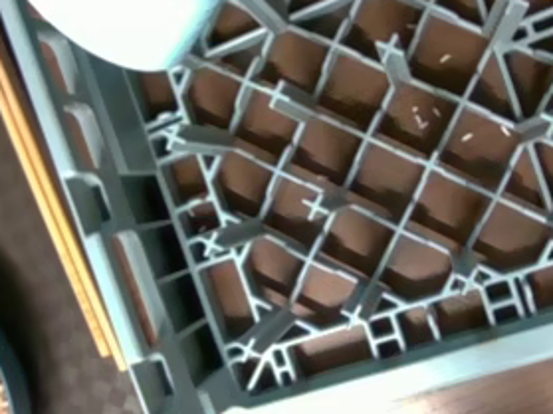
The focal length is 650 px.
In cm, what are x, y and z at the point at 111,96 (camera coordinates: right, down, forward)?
(-9.2, -6.1, 36.6)

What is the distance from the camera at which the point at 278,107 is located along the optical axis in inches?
12.20

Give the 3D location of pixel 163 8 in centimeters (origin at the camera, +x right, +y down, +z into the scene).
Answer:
(-5.1, -8.8, 29.6)

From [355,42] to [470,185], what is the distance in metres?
0.10

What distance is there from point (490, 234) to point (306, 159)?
0.11 m

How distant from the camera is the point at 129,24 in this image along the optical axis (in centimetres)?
29.4

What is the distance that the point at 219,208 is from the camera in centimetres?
38.2

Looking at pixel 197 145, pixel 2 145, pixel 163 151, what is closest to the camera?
pixel 197 145

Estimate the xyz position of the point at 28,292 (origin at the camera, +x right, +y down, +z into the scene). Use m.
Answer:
(-0.165, 0.057, 0.428)

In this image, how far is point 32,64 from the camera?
312mm

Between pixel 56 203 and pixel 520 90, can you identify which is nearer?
pixel 520 90

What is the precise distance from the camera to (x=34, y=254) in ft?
1.40

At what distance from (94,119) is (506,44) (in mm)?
216

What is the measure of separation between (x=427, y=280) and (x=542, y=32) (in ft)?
0.47

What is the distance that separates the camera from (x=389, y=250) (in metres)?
0.36

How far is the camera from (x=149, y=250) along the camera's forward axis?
0.35m

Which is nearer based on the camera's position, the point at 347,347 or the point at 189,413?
the point at 189,413

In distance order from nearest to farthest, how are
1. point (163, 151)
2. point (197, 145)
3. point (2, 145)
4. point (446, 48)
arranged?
point (197, 145)
point (446, 48)
point (163, 151)
point (2, 145)

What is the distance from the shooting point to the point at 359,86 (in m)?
0.37

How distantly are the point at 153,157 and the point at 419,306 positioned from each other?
177 millimetres

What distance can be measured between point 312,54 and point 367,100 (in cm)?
4.1

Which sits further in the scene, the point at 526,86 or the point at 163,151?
the point at 163,151

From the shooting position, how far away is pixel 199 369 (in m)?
0.36
